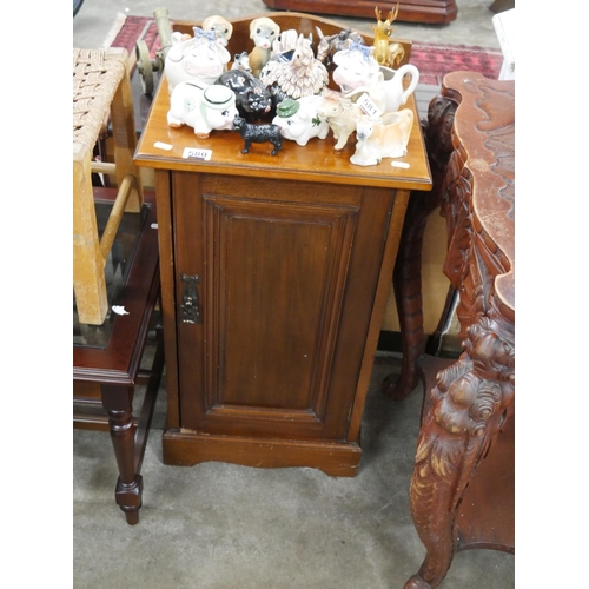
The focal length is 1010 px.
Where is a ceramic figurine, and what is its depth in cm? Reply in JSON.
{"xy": [372, 78], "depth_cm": 168.6}
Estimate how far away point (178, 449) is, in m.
2.12
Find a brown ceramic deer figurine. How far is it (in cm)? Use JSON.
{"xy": [383, 42], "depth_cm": 177.3}
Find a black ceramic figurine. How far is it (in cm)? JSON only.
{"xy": [249, 94], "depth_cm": 163.9}
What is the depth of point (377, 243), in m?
1.73
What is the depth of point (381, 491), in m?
2.15
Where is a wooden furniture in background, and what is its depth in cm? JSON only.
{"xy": [270, 285], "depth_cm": 180.6}
